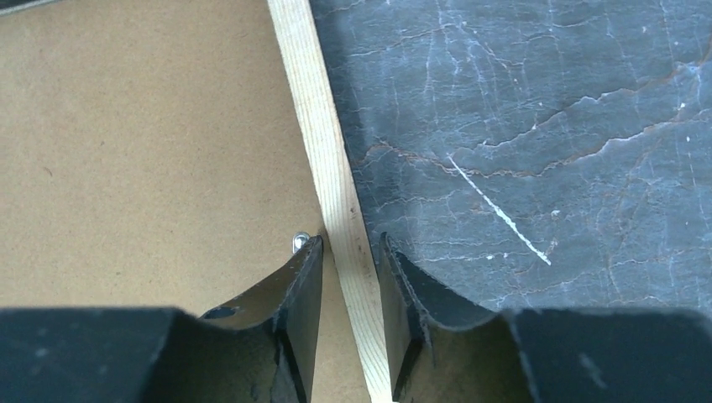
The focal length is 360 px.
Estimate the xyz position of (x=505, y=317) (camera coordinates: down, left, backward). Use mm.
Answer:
(11, -15, -36)

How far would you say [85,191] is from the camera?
0.507ft

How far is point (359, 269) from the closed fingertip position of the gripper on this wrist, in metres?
0.01

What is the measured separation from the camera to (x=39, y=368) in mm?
31

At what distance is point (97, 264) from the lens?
0.525 ft

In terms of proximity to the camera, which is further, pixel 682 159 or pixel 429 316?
pixel 682 159

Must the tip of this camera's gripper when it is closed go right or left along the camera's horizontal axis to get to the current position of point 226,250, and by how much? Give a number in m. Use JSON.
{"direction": "left", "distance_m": 0.053}

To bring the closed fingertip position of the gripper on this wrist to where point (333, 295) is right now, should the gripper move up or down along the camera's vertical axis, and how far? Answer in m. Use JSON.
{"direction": "down", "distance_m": 0.025}

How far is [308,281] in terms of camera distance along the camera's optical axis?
0.337ft

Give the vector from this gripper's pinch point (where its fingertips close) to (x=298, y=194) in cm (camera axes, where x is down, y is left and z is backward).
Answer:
(-2.0, 2.2, -0.2)

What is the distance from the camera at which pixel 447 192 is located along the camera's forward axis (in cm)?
16.1

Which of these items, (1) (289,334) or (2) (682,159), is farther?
(2) (682,159)

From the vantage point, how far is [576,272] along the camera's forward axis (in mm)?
165

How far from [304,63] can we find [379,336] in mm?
120

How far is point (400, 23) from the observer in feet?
0.50

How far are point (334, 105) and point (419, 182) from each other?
4.9cm

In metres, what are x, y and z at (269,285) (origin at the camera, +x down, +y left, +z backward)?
(0.021, 0.022, -0.093)

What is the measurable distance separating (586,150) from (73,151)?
220 mm

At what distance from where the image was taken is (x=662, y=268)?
16.4 cm

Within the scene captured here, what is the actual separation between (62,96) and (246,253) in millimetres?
101

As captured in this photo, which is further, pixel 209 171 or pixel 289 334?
pixel 209 171

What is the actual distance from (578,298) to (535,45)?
0.376 ft

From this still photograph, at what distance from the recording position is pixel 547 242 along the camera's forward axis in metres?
0.16

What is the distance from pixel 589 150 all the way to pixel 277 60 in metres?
0.14

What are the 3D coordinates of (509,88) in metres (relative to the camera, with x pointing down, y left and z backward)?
(-0.049, -0.066, -0.155)
